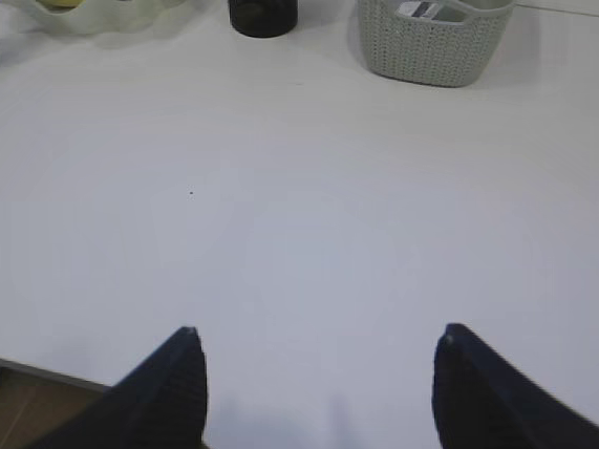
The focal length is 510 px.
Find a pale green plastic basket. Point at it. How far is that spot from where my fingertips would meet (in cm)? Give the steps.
Where the fingertips would meet: pixel (318, 339), depth ≈ 12.1 cm
Pale green plastic basket: pixel (415, 49), depth ≈ 50.1 cm
Ahead = object depth - fingertip depth = 50.1 - 12.1 = 38.0 cm
Right of the fingertips ≈ 9.1 cm
Down from the fingertips ≈ -20.2 cm
Total distance = sqrt(ahead^2 + right^2 + down^2) = sqrt(38.0^2 + 9.1^2 + (-20.2)^2) = 44.0 cm
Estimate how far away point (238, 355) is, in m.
0.348
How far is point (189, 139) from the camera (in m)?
0.482
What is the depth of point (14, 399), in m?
1.050
